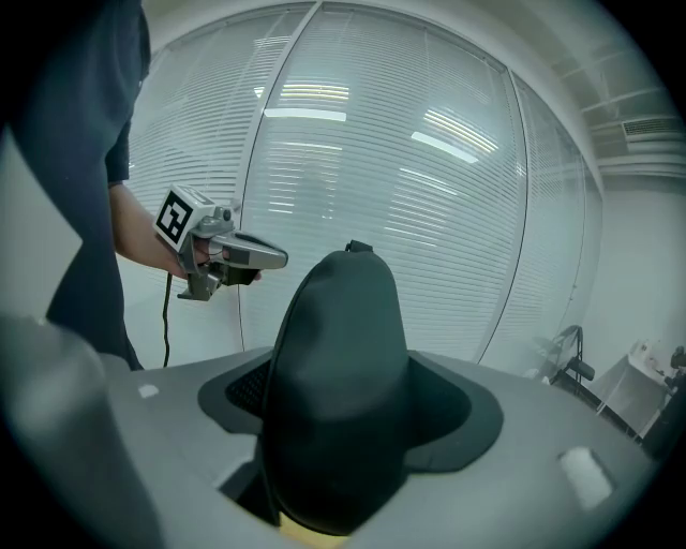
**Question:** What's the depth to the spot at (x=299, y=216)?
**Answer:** About 446 mm

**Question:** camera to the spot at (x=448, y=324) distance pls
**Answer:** About 563 mm

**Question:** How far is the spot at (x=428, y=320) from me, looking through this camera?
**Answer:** About 554 mm

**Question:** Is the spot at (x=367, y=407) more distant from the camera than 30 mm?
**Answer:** Yes

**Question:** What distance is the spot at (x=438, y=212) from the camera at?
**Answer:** About 463 mm

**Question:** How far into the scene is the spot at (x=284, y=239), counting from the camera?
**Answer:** About 461 mm

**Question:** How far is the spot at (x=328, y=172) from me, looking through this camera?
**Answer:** About 413 mm

